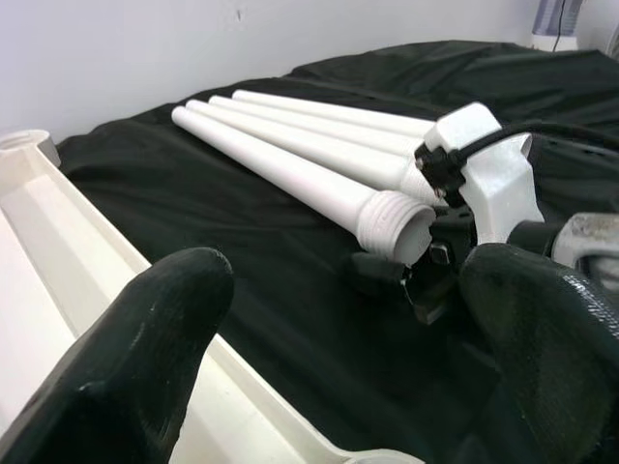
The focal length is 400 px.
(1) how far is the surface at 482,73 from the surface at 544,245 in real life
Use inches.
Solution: Around 19.6 in.
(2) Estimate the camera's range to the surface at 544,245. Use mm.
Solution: The depth is 167 mm.
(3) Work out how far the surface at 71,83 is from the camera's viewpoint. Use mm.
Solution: 474 mm, roughly.
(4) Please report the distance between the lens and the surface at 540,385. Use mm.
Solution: Depth: 71 mm.
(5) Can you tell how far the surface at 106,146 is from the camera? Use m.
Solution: The depth is 0.443 m.
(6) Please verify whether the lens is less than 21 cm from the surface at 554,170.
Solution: No
